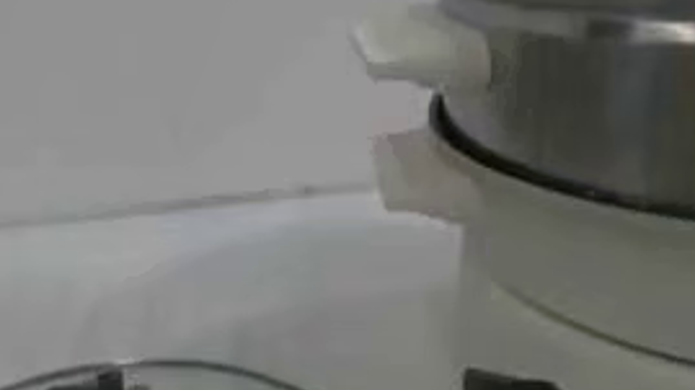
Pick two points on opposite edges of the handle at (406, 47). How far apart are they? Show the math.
Physical span ≈ 5.3 cm
Opposite edges: (355, 47), (487, 47)
Span in pixels = 487 - 355 = 132 px
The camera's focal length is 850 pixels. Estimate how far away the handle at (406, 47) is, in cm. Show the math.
Distance from the camera = focal length · physical span / span in pixels = 850 · 5.3 / 132 = 34.1 cm
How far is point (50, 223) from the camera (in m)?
0.72
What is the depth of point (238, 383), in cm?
46.2
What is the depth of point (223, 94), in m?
0.69
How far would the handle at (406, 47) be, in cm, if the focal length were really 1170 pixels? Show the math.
Distance from the camera = focal length · physical span / span in pixels = 1170 · 5.3 / 132 = 47.0 cm
